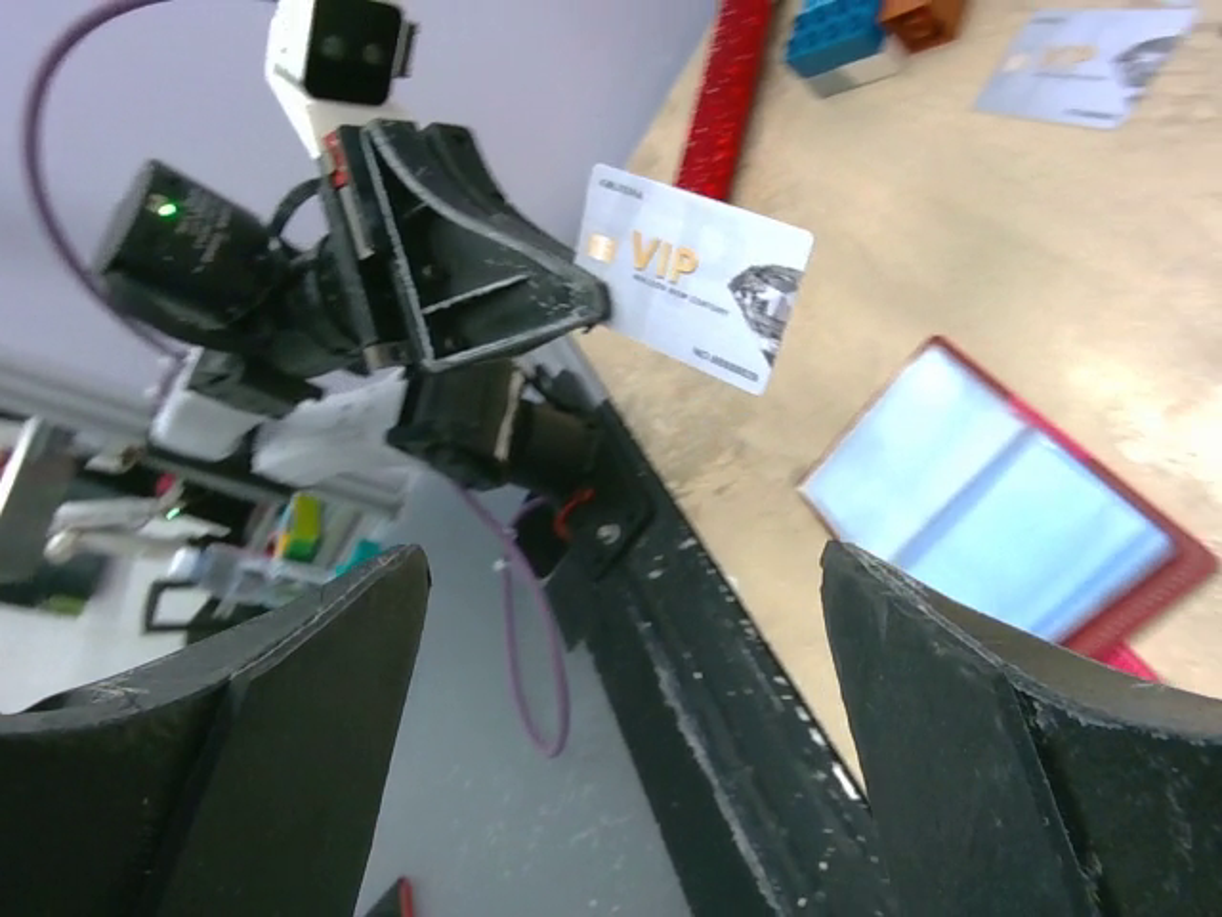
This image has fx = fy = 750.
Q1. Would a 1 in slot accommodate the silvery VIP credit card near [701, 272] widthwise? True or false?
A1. False.

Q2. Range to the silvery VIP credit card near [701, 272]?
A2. 24.5 cm.

